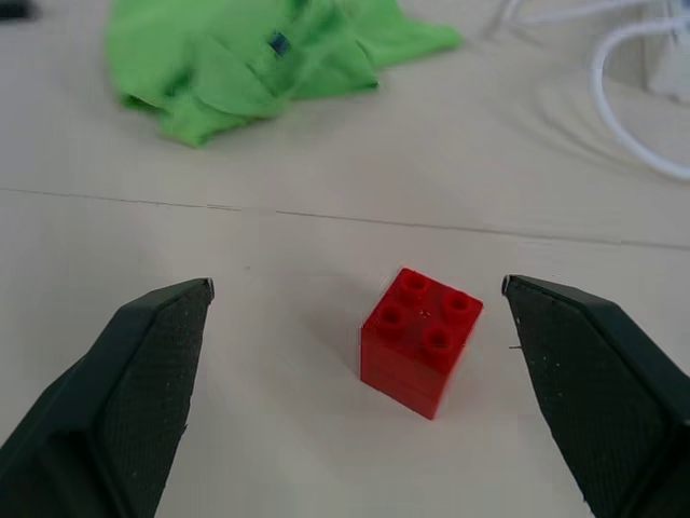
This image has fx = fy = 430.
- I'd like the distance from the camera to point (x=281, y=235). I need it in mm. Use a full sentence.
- Point (x=281, y=235) sits 222 millimetres from the camera.
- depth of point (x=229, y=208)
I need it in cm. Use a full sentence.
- Point (x=229, y=208) is at a depth of 24.1 centimetres.
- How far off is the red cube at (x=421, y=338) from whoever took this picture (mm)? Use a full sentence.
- In this image, the depth of the red cube at (x=421, y=338) is roughly 137 millimetres.
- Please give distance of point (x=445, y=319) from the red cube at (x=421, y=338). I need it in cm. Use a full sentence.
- In the real scene, point (x=445, y=319) and the red cube at (x=421, y=338) are separated by 1.1 centimetres, point to point.
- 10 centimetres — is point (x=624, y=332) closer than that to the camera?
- yes
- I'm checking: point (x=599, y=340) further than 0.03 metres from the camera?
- yes
